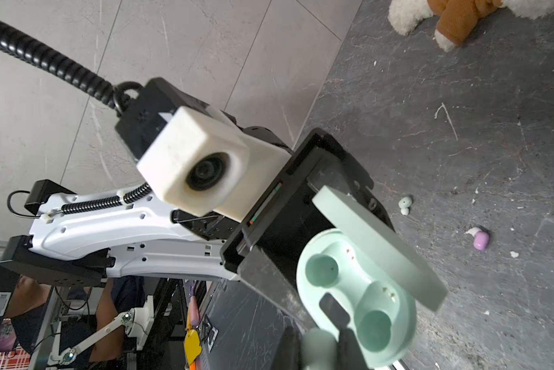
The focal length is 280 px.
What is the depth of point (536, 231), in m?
0.315
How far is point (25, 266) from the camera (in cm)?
30.4
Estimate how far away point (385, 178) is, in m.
0.490
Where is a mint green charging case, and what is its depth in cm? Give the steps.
Pixel: (358, 265)
Edge pixels: (309, 241), (415, 326)
Span in the image = sqrt((415 - 309)^2 + (326 - 241)^2) = 136 px
True span ≈ 5.6 cm
Depth = focal length * true span / span in the image = 280 * 5.6 / 136 = 11.5 cm
